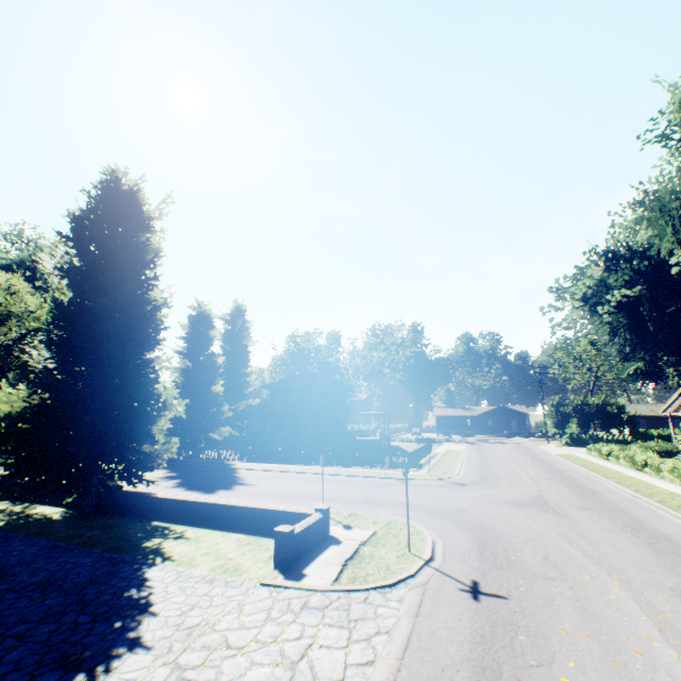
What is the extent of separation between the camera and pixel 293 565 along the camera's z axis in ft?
29.6

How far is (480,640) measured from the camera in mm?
6102

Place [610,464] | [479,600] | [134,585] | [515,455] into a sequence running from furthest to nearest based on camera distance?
[515,455], [610,464], [134,585], [479,600]

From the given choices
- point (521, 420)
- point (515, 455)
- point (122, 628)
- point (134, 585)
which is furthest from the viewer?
point (521, 420)

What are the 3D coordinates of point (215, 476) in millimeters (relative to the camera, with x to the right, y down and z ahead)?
(-8577, 9307, 23359)

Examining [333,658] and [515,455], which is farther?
[515,455]

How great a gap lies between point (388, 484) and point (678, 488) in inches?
618

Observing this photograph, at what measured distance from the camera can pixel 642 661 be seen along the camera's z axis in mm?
5578

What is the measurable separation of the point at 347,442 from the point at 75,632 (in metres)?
36.8

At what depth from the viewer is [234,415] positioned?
59.2 meters

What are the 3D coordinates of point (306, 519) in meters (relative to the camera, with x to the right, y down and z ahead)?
(-1.03, 5.52, 10.48)

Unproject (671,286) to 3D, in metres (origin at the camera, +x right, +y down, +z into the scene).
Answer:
(17.66, -2.86, 18.14)

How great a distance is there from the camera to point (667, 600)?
744 cm

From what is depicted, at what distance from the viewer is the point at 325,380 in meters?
45.8

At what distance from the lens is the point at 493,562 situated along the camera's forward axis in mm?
9438

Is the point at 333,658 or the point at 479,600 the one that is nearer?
the point at 333,658

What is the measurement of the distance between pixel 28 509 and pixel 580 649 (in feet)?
66.2

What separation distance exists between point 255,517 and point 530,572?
868 cm

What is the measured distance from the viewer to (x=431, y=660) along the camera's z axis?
5574mm

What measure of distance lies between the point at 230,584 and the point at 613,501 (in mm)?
17702

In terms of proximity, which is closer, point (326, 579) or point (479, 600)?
point (479, 600)

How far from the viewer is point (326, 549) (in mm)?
10086

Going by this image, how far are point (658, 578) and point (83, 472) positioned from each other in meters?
19.1
